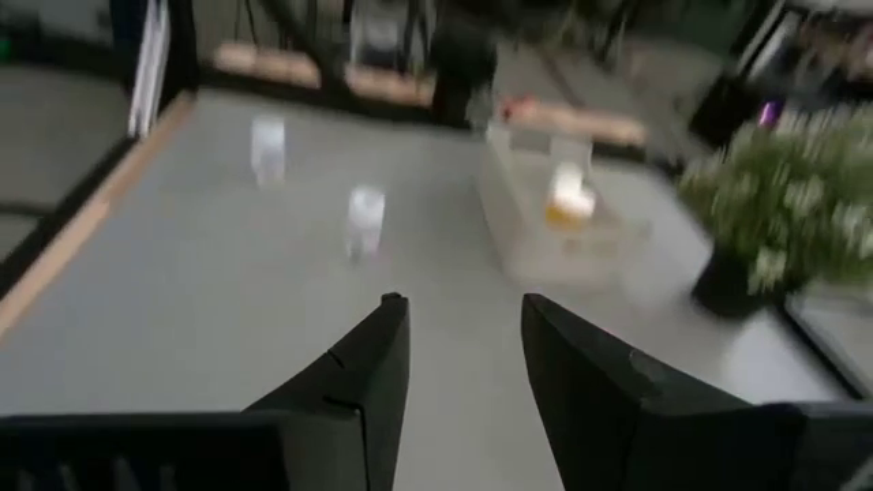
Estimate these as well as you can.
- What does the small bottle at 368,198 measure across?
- 0.029 m.
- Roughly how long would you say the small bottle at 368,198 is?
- 0.067 m.
